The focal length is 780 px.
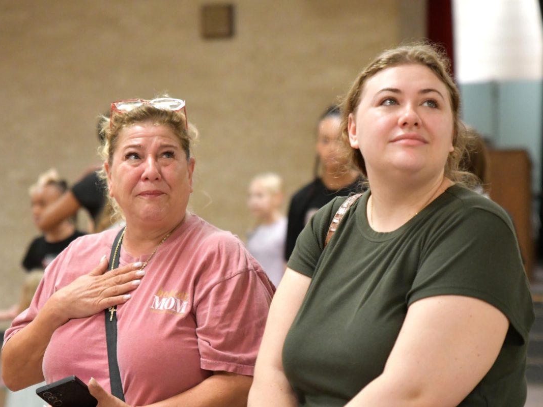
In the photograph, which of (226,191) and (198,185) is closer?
(198,185)

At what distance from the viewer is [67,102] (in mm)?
7151

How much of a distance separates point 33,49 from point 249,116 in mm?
2161

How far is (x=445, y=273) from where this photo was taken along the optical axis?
4.81ft

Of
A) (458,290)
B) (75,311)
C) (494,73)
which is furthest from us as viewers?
(494,73)

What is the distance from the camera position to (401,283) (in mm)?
1555

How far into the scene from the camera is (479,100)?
30.2 ft

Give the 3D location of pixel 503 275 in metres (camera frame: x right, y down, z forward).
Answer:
(0.43, 0.14, 1.45)

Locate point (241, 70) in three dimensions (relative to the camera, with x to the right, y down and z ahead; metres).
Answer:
(-0.26, -1.15, 6.76)

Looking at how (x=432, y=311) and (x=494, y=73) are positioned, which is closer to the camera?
(x=432, y=311)

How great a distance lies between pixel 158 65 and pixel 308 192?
3.77 metres

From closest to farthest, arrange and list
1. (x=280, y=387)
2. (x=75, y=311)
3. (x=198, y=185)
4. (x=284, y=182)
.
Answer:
(x=280, y=387), (x=75, y=311), (x=198, y=185), (x=284, y=182)

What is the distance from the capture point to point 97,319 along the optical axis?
6.60 feet

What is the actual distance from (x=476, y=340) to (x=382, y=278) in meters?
0.24

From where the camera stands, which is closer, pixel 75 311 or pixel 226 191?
pixel 75 311

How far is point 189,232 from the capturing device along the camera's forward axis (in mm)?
2096

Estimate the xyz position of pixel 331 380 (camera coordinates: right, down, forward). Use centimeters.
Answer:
(12, 36, 160)

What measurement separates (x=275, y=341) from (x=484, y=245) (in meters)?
0.53

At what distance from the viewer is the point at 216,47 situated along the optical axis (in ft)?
22.4

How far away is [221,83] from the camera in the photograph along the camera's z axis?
681cm

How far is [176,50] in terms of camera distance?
6.89m

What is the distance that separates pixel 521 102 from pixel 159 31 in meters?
4.62

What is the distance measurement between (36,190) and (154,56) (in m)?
2.23
